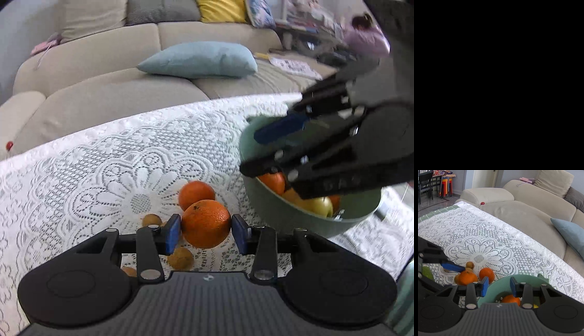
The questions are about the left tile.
Q1. I'm trying to tell which is farther from the camera, the yellow apple near 319,207 or the green bowl near 297,216.
A1. The yellow apple

Q2. The surface at 123,65 and the blue cushion near 199,60: which of them is farther from the lens?
A2. The surface at 123,65

Q3. The surface at 149,114 is how far from the camera? Report lengths in millimeters. No need to be exact.
A3. Roughly 444 millimetres

Q4. How far does the surface at 276,161 lie from the point of view of this shot? Report lengths in millimeters. No need to be exact.
A4. Roughly 123 millimetres

Q5. The surface at 268,94 — depth? Report lengths in millimeters. No need to be exact.
A5. Roughly 622 millimetres

Q6. How far away from the viewer does the surface at 53,171 sit? Report lengths in millimeters. No need to be exact.
A6. Roughly 288 millimetres

Q7. whats closer to the camera the surface at 360,129 or the surface at 181,132
A7. The surface at 360,129

Q8. How far does the green bowl near 297,216 sit from the blue cushion near 199,60? Report lengths in millimeters. No need to be exact.
A8. Roughly 651 millimetres

